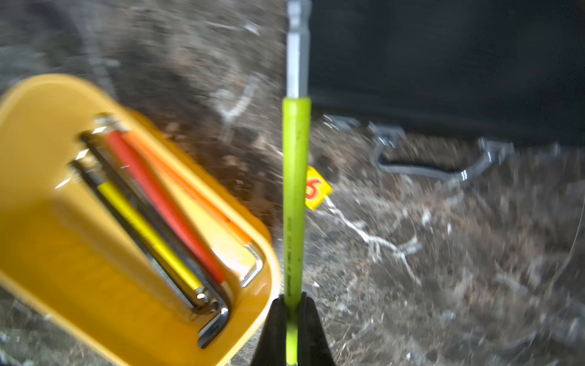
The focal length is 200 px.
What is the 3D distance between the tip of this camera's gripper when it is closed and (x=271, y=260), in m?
0.072

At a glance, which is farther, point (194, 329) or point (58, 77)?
point (194, 329)

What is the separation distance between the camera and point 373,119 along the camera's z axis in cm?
15.5

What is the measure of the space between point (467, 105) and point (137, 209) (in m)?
0.300

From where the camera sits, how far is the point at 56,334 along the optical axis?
245 mm

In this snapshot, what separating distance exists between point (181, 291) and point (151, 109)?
0.182 meters

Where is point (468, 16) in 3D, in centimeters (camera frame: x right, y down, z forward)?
(12.7, -11.2, 14.5)

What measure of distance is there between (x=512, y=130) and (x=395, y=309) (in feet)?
0.664

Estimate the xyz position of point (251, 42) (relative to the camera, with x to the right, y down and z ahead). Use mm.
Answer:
(-38, -132, 203)

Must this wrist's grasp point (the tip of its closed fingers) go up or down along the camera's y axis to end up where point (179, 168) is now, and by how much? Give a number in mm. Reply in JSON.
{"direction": "up", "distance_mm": 63}

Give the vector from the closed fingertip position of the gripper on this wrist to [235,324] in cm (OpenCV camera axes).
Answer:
(-5.4, 7.6, 10.6)

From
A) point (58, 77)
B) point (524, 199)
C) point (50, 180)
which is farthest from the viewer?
point (524, 199)

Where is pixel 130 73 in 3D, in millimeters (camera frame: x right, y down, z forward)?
(-160, -106, 206)

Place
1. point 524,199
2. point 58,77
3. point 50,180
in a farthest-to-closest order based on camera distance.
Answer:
point 524,199 → point 50,180 → point 58,77

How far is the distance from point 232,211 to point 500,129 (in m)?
0.214

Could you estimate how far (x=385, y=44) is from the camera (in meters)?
0.147

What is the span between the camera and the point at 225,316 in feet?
0.702

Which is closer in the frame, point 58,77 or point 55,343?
point 58,77

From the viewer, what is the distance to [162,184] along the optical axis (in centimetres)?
20.8

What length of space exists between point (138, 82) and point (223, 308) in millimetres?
232

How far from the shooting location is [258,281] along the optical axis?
0.732ft

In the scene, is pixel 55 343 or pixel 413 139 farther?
pixel 55 343

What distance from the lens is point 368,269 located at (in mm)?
237

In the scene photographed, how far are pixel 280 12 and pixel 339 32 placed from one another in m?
0.089

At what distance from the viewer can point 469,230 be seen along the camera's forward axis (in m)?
0.232

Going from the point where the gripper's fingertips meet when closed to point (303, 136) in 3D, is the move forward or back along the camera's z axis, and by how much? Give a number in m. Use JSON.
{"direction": "back", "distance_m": 0.041}

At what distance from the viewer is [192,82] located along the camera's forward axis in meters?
0.207
